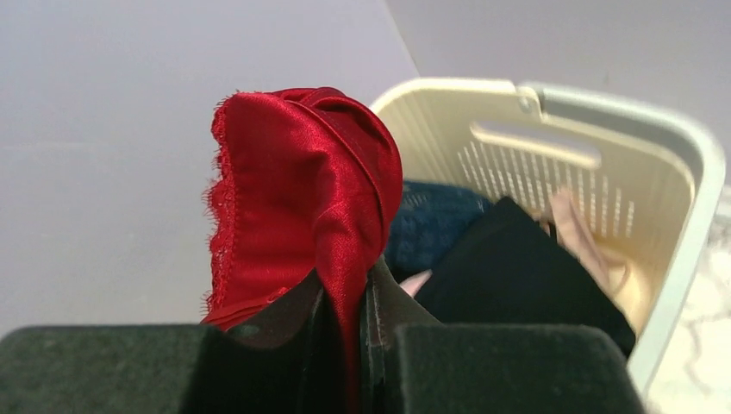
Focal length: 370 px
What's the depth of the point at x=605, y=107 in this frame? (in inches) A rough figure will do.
About 10 in

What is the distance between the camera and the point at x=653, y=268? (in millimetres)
About 312 mm

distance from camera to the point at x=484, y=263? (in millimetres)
About 303 mm

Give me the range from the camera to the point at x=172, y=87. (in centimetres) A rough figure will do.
About 28 cm

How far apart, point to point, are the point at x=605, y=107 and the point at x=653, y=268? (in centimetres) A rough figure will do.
About 16 cm

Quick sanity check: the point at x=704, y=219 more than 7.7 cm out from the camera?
Yes

